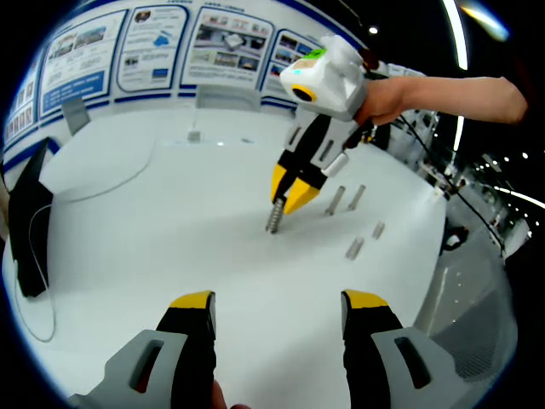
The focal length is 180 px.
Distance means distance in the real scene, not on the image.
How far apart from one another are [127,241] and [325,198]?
35.4 cm

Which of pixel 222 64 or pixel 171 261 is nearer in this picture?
pixel 171 261

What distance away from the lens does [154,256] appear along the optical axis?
16.4 cm

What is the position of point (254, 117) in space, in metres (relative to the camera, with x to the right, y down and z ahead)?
(-0.115, -0.490, 0.881)

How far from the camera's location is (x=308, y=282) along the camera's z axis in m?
0.197

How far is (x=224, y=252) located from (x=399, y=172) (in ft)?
3.820

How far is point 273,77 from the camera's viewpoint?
188.7 centimetres

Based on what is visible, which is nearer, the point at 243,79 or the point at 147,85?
the point at 147,85

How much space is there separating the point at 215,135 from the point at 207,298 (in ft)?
1.720

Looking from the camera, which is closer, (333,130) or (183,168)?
(333,130)

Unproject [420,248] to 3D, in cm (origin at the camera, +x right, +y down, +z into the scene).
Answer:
(34.3, 9.5, 32.1)

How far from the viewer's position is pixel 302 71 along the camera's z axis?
122 mm

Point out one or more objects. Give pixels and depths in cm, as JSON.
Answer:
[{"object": "spring", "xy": [272, 217], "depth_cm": 23.2}]

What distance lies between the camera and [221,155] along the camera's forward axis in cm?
40.1

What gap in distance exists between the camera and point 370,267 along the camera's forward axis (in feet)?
0.783

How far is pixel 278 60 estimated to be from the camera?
1730 millimetres

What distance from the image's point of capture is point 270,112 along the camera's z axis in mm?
2248

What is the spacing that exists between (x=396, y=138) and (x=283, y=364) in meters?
2.670
